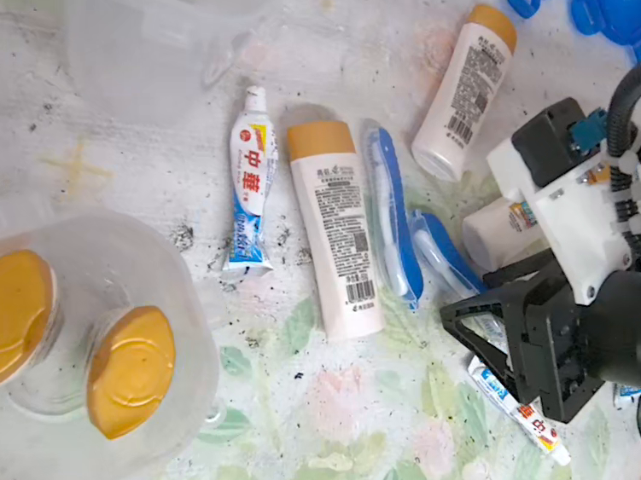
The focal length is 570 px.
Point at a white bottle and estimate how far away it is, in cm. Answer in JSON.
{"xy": [328, 174], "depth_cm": 32.5}
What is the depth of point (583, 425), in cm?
44.8
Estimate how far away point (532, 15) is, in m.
0.445
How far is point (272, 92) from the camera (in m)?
0.338
